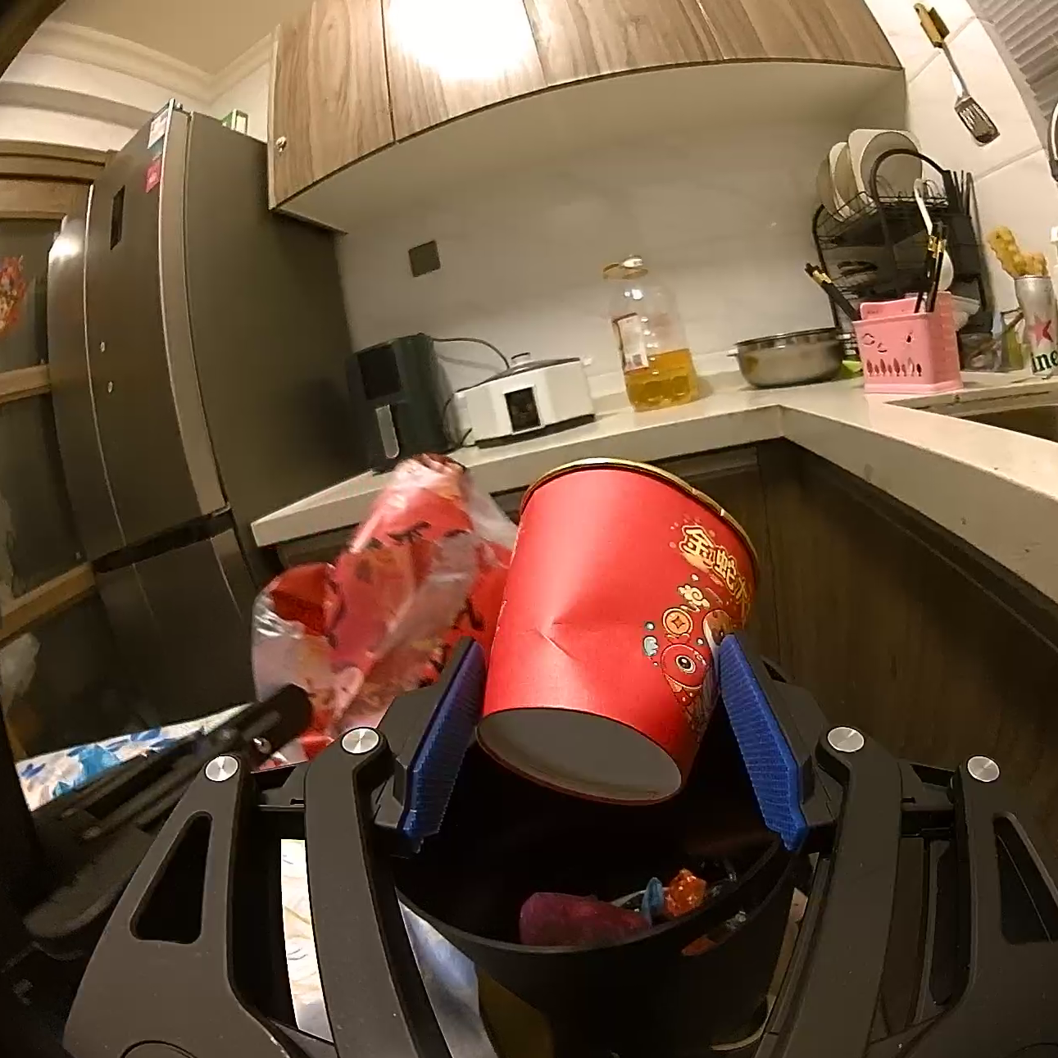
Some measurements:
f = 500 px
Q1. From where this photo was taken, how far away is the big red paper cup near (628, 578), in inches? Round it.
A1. Roughly 5 in.

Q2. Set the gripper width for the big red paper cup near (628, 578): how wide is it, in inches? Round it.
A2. Roughly 2 in.

